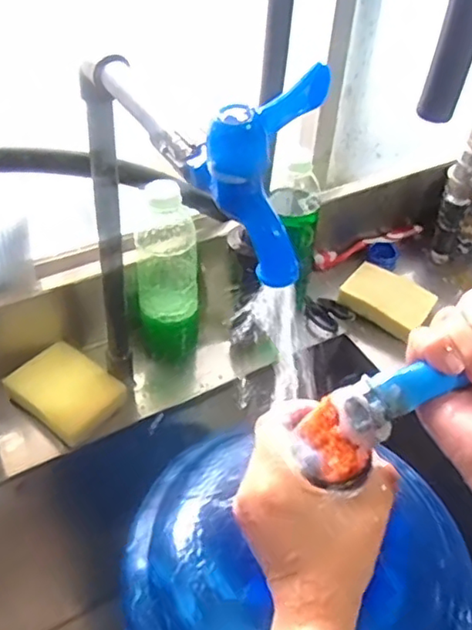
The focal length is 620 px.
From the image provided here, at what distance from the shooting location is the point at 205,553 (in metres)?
0.431

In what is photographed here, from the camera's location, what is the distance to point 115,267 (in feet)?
1.781

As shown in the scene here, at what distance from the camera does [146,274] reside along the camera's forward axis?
621 mm

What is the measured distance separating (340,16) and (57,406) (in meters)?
0.529

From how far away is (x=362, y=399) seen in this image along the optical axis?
34.8cm

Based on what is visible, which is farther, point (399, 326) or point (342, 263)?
point (342, 263)

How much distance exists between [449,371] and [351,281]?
1.441 ft

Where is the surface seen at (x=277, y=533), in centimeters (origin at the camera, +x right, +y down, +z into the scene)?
(2.3, 12.2, 35.9)

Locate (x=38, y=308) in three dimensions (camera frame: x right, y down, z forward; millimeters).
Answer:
(-204, -8, 636)

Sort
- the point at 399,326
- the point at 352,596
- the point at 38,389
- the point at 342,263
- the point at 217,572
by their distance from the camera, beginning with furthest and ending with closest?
the point at 342,263 → the point at 399,326 → the point at 38,389 → the point at 217,572 → the point at 352,596

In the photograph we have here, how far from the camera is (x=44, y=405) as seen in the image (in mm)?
611

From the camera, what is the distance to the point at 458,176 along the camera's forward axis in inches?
28.92

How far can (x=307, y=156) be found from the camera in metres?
0.799

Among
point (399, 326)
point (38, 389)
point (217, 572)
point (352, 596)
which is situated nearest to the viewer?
point (352, 596)

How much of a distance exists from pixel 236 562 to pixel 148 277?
0.296m

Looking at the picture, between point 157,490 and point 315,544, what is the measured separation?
18.5 centimetres

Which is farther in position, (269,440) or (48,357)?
(48,357)

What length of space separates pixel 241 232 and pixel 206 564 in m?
0.312

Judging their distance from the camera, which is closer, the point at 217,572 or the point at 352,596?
the point at 352,596

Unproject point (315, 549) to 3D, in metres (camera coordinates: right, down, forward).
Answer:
(0.044, 0.129, 0.353)

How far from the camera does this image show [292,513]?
35.2 centimetres

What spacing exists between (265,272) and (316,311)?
0.438 meters

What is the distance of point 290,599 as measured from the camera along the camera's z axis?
35.6 cm
